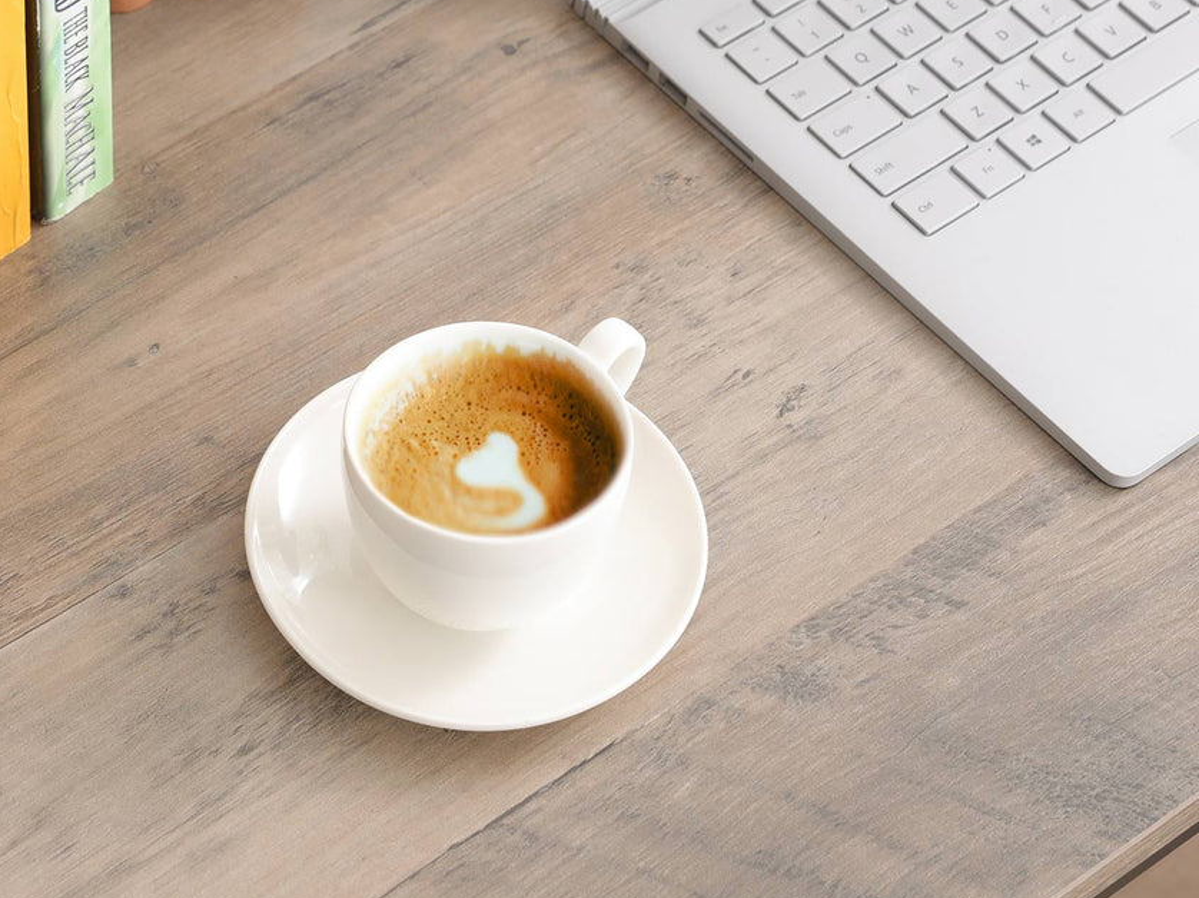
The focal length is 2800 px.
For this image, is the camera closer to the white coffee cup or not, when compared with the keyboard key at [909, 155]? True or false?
True.
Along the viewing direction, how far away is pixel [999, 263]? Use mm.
Close to 947 mm.
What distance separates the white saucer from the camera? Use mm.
It's about 846 mm away.
